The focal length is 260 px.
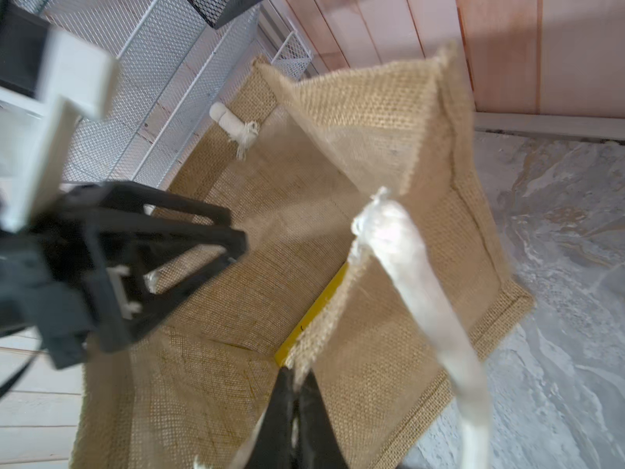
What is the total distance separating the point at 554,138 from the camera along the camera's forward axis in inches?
10.99

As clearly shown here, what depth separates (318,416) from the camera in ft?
0.23

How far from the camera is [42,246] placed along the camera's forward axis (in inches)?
4.16

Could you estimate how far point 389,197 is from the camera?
7.9 cm

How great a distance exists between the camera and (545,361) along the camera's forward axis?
0.716 feet

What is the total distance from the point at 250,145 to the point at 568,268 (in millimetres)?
281

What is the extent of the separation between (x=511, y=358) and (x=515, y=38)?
0.918 ft

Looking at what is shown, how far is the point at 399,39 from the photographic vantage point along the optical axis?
34.4cm

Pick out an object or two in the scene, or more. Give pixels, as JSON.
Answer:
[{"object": "thick white rope handle", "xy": [423, 292]}]

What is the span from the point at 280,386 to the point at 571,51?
1.166 feet

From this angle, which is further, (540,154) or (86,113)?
(540,154)

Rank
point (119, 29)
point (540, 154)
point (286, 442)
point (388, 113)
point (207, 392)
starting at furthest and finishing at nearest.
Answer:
point (119, 29) → point (540, 154) → point (207, 392) → point (388, 113) → point (286, 442)

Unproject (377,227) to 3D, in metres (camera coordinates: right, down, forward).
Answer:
(0.017, -0.002, 0.072)

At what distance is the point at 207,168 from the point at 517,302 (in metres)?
0.28

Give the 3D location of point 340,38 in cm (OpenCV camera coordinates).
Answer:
(4.1, -28.0, 40.1)

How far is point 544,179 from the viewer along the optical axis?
26.8 centimetres

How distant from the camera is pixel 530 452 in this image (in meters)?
0.20

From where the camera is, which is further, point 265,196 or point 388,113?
point 265,196
